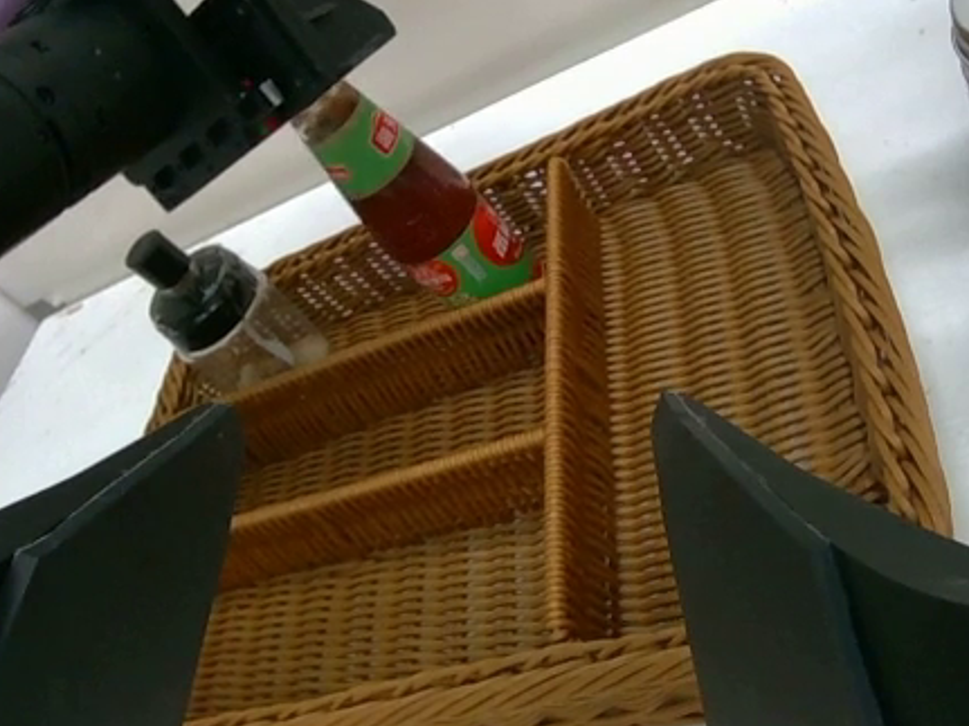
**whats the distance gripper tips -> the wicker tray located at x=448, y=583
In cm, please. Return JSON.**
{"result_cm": 26.9}

